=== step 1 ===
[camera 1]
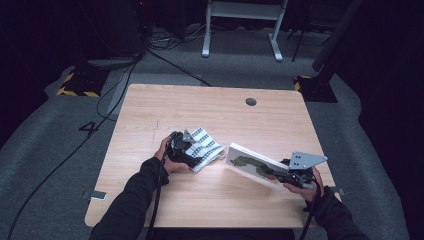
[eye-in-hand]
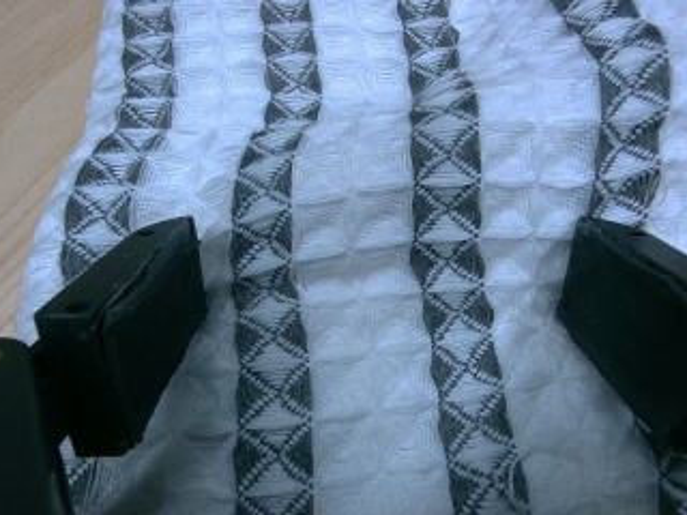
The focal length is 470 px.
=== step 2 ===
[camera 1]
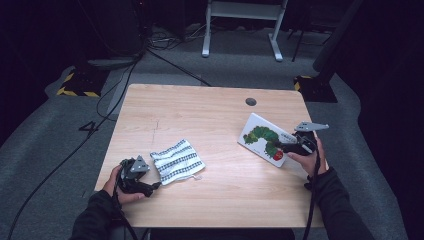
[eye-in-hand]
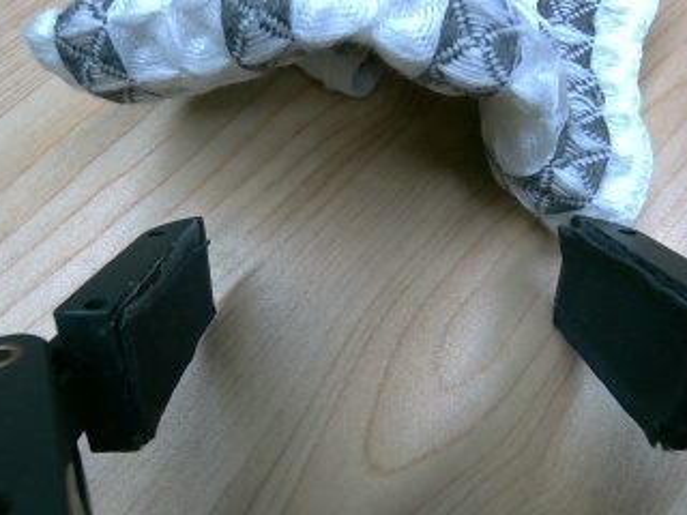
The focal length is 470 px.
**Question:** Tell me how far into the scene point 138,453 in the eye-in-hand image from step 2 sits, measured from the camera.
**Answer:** roughly 9.8 centimetres

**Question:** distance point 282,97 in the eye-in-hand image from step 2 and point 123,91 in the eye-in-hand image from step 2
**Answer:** roughly 4.4 centimetres

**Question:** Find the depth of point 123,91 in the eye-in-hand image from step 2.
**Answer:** roughly 9.3 centimetres

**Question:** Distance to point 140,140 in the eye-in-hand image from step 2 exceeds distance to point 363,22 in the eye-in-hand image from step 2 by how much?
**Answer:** roughly 5.5 centimetres

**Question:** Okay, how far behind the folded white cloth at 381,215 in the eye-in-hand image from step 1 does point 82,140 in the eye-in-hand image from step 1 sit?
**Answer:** roughly 3.7 centimetres

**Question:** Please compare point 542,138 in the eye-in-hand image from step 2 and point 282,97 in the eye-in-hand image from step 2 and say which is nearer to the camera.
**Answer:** point 542,138 in the eye-in-hand image from step 2

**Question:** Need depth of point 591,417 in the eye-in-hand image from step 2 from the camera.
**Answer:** roughly 9.5 centimetres

